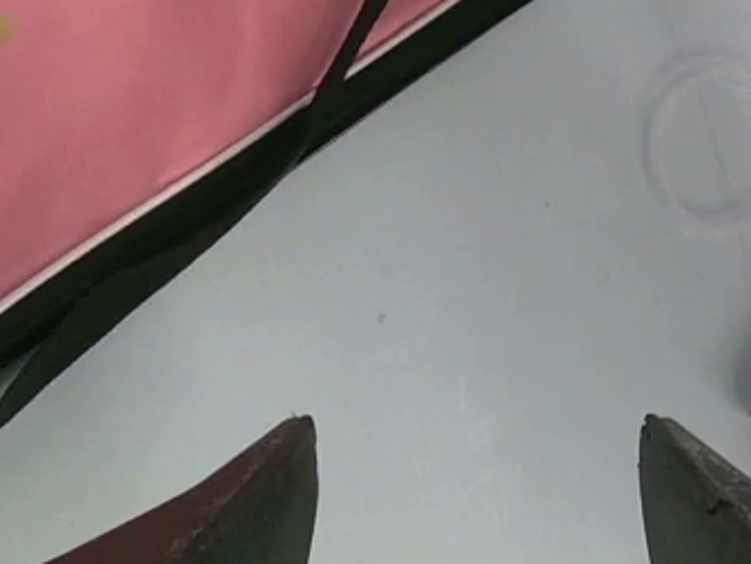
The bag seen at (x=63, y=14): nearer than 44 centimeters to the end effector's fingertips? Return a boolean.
True
